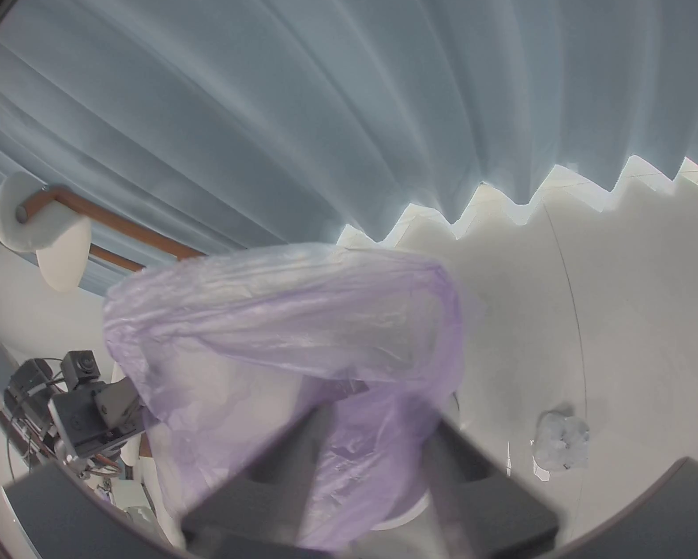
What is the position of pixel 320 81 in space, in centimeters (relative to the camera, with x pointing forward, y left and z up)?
(31.3, 5.4, 33.3)

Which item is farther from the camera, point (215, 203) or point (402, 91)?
point (215, 203)

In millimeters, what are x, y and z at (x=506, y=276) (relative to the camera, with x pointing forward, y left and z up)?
(397, -316, 8)

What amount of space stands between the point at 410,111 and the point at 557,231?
14.97 inches

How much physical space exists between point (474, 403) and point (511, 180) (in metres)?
0.438

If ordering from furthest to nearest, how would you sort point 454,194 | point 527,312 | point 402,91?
point 454,194 → point 527,312 → point 402,91

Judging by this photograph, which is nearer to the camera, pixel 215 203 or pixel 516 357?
pixel 516 357

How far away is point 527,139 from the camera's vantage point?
256 millimetres

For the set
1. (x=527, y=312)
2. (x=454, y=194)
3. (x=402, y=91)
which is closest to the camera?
(x=402, y=91)

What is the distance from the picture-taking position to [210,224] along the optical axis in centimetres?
57.8

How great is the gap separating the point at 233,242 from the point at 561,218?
0.859 metres

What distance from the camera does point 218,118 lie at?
0.374m

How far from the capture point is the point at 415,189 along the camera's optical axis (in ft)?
1.593

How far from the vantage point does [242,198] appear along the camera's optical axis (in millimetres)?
475

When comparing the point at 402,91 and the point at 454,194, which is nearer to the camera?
the point at 402,91

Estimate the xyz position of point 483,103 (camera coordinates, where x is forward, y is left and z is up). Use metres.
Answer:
(0.271, -0.206, 0.282)

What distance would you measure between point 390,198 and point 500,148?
27.1cm

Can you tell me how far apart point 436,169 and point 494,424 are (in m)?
0.465

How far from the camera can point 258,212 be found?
0.513m

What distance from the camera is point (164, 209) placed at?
0.518 meters

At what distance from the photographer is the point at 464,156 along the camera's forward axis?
0.377 metres

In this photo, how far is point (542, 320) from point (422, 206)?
0.387 meters

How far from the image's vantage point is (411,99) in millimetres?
256
